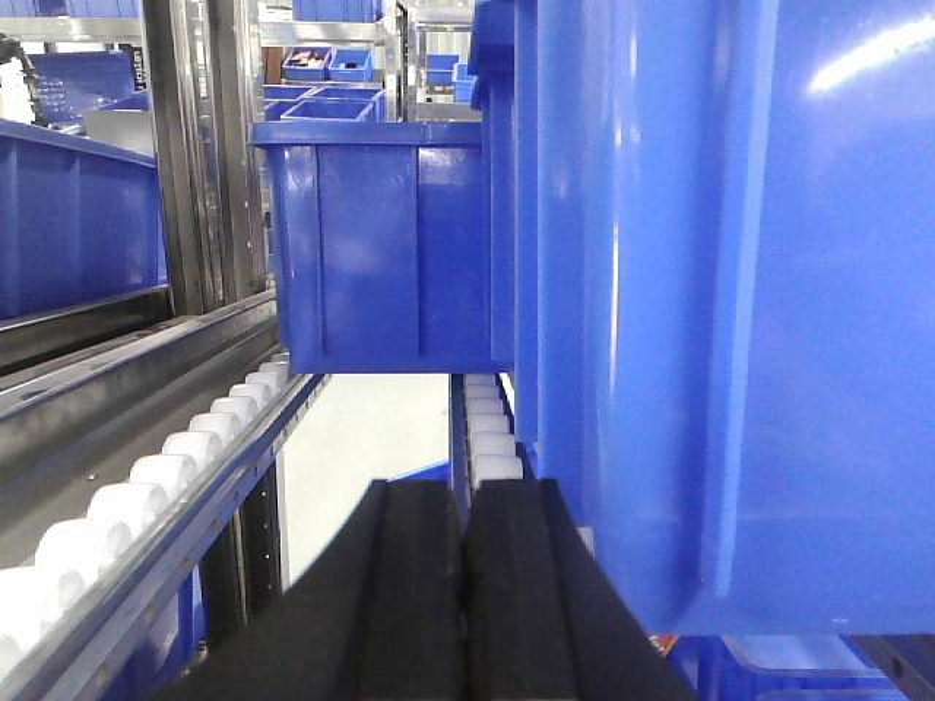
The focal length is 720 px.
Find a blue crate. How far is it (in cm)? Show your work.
Location: (384, 254)
Endpoints: (374, 123), (387, 370)
Apparent span = sqrt((387 - 374)**2 + (370 - 123)**2) = 247 px
Actual span ~ 17.7 cm
Distance = focal length * actual span / apparent span = 720 * 17.7 / 247 = 51.6 cm
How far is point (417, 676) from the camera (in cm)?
7.1
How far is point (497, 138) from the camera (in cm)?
49.9
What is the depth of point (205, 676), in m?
0.066
